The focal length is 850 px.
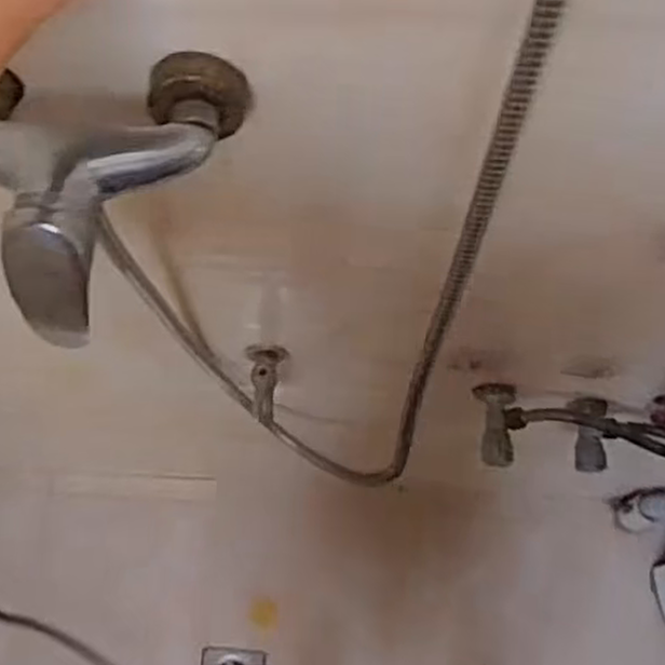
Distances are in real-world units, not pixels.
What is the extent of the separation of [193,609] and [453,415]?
552 millimetres

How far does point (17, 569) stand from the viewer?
1.37 m

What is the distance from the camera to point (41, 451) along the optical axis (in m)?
1.38

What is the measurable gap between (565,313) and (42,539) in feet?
3.05

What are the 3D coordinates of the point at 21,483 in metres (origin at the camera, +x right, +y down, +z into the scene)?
(-0.514, 0.249, 1.372)

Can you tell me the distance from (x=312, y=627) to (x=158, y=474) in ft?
1.21

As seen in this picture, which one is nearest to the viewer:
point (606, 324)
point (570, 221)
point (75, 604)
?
point (570, 221)

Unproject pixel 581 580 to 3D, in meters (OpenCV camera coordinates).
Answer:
(0.409, 0.408, 1.435)

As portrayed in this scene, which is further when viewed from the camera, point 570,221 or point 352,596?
point 352,596

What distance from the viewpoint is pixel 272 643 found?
4.696ft

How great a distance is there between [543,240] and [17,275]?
57.5 cm

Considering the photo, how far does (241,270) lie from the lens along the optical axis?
0.94 meters

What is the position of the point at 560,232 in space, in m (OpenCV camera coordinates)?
(0.217, -0.096, 0.823)

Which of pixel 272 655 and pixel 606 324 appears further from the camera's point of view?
pixel 272 655

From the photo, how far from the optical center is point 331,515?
1473 millimetres

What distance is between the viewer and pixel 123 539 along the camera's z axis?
4.676 ft

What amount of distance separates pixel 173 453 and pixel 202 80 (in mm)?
1058

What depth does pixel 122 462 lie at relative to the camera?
4.682 ft

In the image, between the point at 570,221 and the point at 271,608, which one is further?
the point at 271,608

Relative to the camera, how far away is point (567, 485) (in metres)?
1.47

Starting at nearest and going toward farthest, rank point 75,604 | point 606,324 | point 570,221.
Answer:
point 570,221 < point 606,324 < point 75,604

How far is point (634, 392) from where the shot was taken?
3.341 feet

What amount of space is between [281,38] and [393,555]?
43.98 inches
